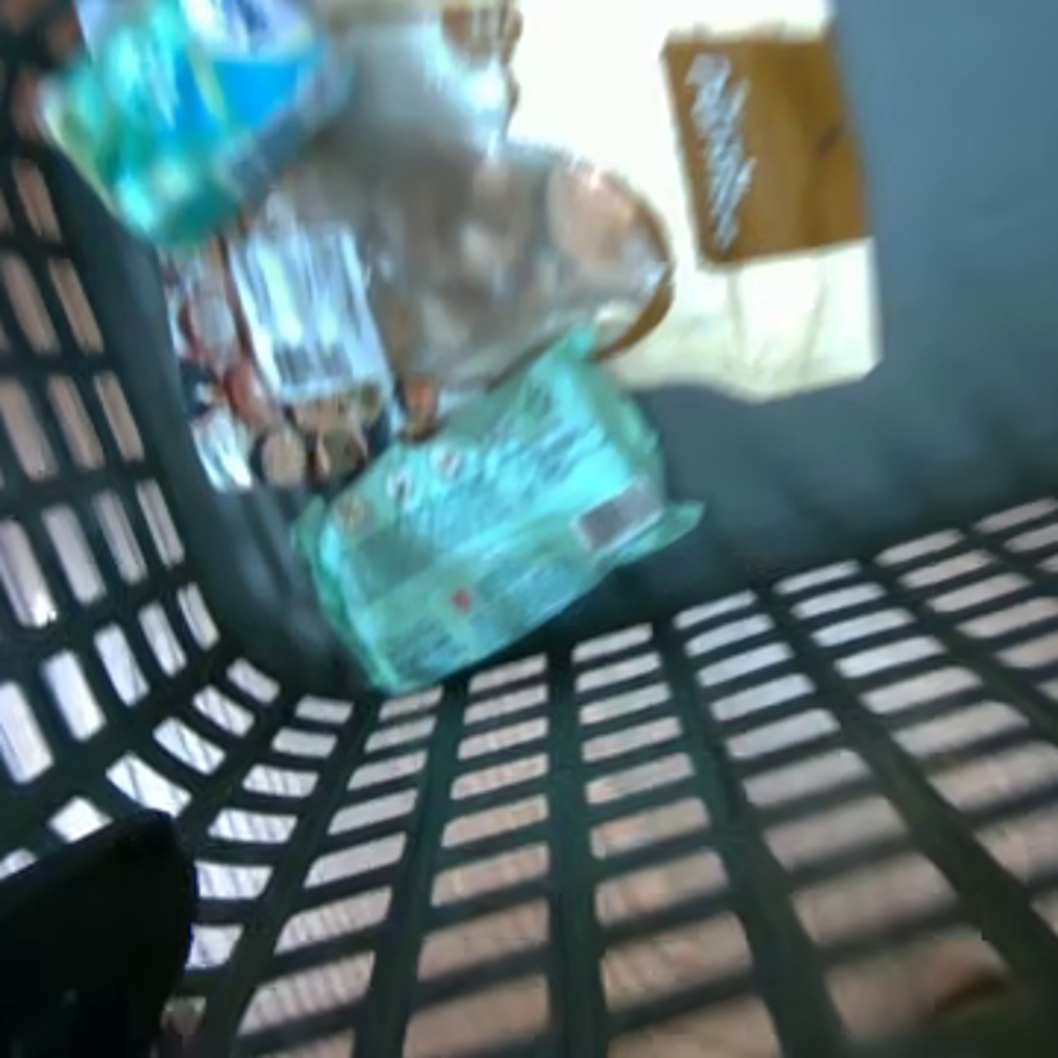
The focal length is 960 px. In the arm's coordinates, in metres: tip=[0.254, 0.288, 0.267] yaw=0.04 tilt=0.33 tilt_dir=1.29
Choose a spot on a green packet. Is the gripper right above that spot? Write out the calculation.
Green packet: pixel (492, 518)
Going straight down, the gripper lands at: (579, 538)
Gap right in the image ≈ -0.028 m
Gap up in the image ≈ 0.007 m
Image right, in the arm's axes = (cos(yaw), sin(yaw)) = (cos(0.04), sin(0.04)) = (0.999, 0.040)
Image up, in the arm's axes = (-sin(yaw), cos(yaw)) = (-0.040, 0.999)
Move = gap right × image right + gap up × image up = -0.028 × (0.999, 0.040) + 0.007 × (-0.040, 0.999) = (-0.028, 0.006) m
New position = tip + move = (0.254, 0.288) + (-0.028, 0.006) = (0.226, 0.294) m
Length of the move = √((-0.028)² + 0.006²) = 0.029 m
Lined up (within 0.02 m)? 0.029 ≥ 0.02, so no
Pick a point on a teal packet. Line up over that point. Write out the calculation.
Teal packet: pixel (213, 83)
Going straight down, the gripper lands at: (579, 538)
Gap right in the image ≈ -0.100 m
Gap up in the image ≈ 0.131 m
Image right, in the arm's axes = (cos(yaw), sin(yaw)) = (cos(0.04), sin(0.04)) = (0.999, 0.040)
Image up, in the arm's axes = (-sin(yaw), cos(yaw)) = (-0.040, 0.999)
Move = gap right × image right + gap up × image up = -0.100 × (0.999, 0.040) + 0.131 × (-0.040, 0.999) = (-0.105, 0.127) m
New position = tip + move = (0.254, 0.288) + (-0.105, 0.127) = (0.149, 0.415) m
Length of the move = √((-0.105)² + 0.127²) = 0.165 m
Lined up before moving (within 0.02 m)? 0.165 ≥ 0.02, so no
